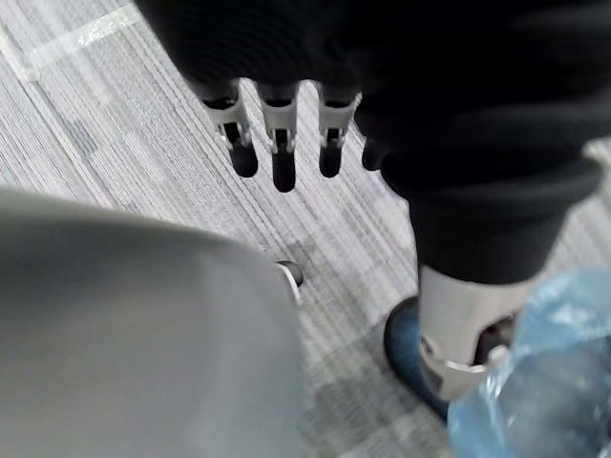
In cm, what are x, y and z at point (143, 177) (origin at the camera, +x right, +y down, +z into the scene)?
(-29.5, -10.3, 50.5)

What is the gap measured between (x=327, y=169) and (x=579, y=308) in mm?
260

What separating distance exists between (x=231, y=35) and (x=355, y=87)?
3.1cm

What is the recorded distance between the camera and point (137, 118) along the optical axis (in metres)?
0.516

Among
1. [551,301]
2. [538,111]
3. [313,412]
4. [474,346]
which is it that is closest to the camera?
[538,111]

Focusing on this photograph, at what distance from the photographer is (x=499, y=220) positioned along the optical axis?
0.049 meters

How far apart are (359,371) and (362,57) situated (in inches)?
20.79

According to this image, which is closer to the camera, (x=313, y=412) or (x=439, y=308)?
(x=439, y=308)

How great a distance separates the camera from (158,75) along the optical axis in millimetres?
530

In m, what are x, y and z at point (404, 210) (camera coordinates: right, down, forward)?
(0.175, -0.051, 0.554)

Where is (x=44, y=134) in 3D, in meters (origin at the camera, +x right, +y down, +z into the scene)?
(-0.463, -0.177, 0.496)

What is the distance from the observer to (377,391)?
50.3 centimetres

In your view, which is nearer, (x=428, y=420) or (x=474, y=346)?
(x=474, y=346)

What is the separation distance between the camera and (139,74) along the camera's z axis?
52.6 centimetres

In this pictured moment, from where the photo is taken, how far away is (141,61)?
52.9 cm

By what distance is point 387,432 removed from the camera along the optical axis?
49.6 centimetres

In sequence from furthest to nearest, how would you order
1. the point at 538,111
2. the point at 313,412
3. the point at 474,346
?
the point at 313,412 > the point at 474,346 > the point at 538,111

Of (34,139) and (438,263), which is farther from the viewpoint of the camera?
(34,139)

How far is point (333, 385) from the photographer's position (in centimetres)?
49.2

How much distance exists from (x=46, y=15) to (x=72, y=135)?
0.789 ft

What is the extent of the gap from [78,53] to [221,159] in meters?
0.317

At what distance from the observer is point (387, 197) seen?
553mm
